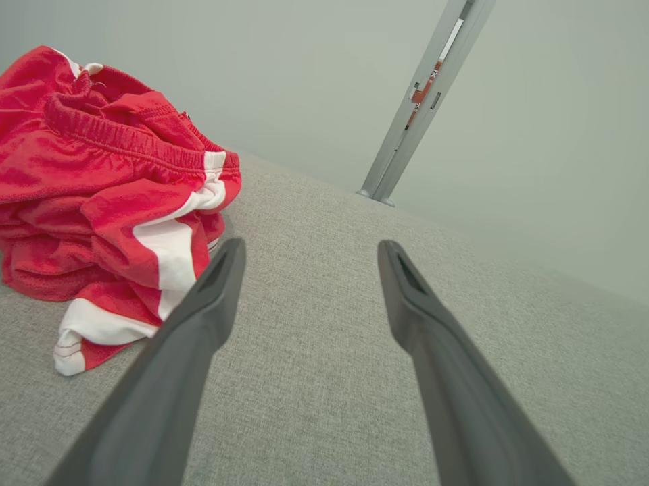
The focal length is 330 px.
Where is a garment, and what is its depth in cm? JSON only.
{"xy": [62, 166], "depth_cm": 18.7}
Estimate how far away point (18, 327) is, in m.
0.187
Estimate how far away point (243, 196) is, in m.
0.359
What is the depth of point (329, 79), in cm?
68.5
